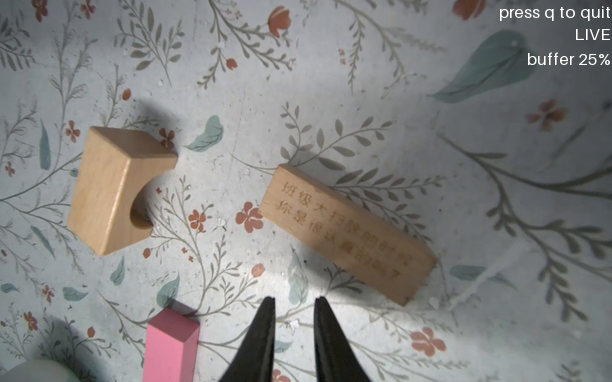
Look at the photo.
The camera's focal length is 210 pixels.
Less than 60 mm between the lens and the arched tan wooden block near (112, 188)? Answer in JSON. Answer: {"result": false}
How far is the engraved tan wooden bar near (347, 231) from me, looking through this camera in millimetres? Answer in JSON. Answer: {"result_mm": 93}
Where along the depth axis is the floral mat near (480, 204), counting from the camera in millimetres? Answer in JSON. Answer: {"result_mm": 89}
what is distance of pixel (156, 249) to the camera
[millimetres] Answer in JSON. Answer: {"result_mm": 144}
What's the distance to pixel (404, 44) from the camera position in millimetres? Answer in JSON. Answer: {"result_mm": 89}
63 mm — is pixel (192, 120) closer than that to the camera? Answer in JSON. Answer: {"result": false}
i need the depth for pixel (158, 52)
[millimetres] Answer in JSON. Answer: {"result_mm": 123}
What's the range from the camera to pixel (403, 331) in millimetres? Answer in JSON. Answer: {"result_mm": 105}
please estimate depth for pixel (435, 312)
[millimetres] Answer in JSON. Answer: {"result_mm": 100}
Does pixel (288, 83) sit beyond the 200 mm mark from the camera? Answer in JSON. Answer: {"result": false}
